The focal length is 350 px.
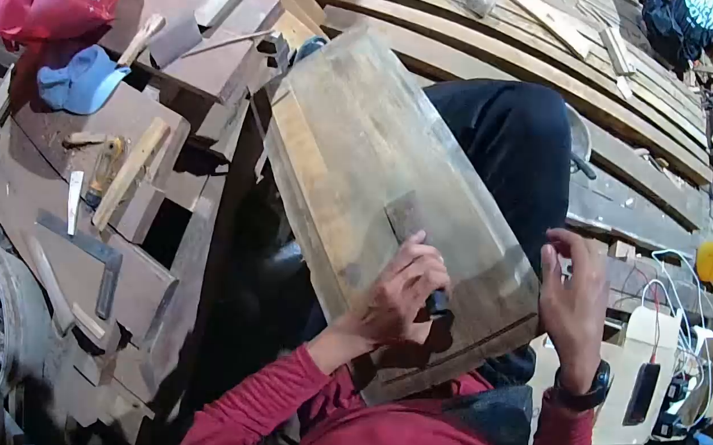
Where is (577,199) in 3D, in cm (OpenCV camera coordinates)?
(91.3, -8.0, 123.2)

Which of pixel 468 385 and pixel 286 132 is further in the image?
pixel 286 132

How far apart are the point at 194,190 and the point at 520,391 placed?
72.5 centimetres

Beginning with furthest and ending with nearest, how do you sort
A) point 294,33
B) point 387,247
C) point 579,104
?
1. point 579,104
2. point 294,33
3. point 387,247

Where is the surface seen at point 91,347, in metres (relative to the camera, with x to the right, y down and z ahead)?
(-0.553, 0.273, 0.538)

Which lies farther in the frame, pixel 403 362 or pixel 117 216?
pixel 117 216

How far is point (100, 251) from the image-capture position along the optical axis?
1.466ft

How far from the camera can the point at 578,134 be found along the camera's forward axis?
111.4 centimetres

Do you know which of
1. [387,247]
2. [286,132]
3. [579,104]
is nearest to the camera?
[387,247]

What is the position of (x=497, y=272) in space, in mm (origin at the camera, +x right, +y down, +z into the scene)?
(165, 61, 384)

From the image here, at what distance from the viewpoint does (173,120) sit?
48.4 centimetres

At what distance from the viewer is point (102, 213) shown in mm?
443

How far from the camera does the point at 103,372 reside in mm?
555

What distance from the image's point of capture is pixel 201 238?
28.03 inches

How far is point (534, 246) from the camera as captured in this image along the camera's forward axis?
1.248 feet

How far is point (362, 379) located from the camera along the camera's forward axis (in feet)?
1.447

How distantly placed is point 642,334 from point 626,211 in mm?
1062

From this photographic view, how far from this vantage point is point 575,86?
1193 millimetres

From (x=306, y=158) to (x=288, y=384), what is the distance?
33.7cm

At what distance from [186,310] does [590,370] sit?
2.598ft

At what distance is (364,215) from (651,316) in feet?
2.377

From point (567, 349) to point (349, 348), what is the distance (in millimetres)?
243
